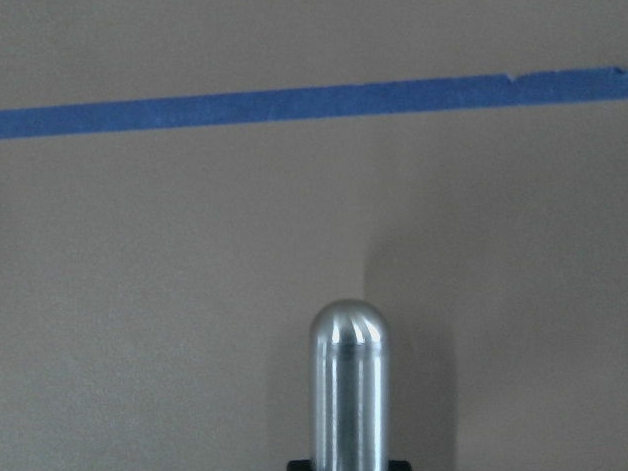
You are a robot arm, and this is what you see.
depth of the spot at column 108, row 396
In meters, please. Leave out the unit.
0.186
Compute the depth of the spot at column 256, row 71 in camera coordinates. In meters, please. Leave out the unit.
0.150
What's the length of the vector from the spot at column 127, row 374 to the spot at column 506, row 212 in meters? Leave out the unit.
0.153
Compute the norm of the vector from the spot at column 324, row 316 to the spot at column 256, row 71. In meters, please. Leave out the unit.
0.085
